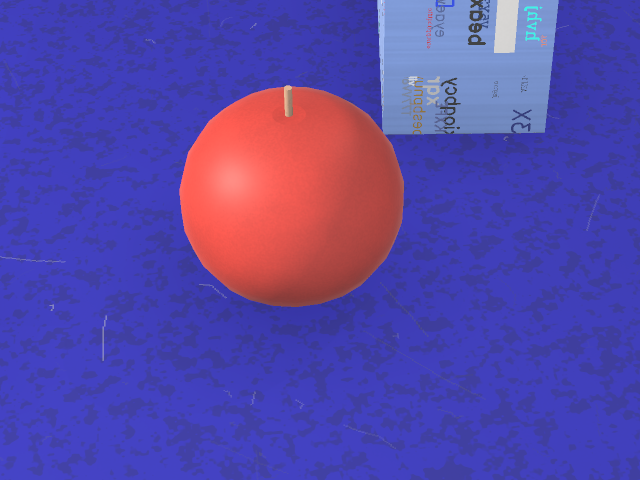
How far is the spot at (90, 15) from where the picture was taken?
Roughly 0.627 m.

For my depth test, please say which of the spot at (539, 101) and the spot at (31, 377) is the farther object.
The spot at (539, 101).

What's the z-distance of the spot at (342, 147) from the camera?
Roughly 0.457 m.

